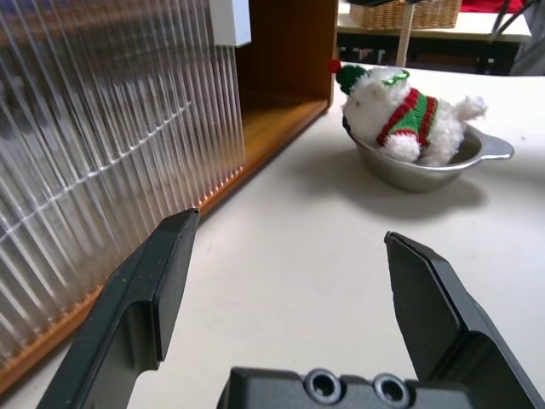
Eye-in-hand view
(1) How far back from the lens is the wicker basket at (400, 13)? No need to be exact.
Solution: 0.83 meters
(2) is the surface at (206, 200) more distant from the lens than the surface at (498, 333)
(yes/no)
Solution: yes
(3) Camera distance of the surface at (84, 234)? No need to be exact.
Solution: 0.19 meters
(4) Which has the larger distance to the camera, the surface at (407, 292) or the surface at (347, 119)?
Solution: the surface at (347, 119)
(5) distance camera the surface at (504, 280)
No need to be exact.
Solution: 0.23 meters
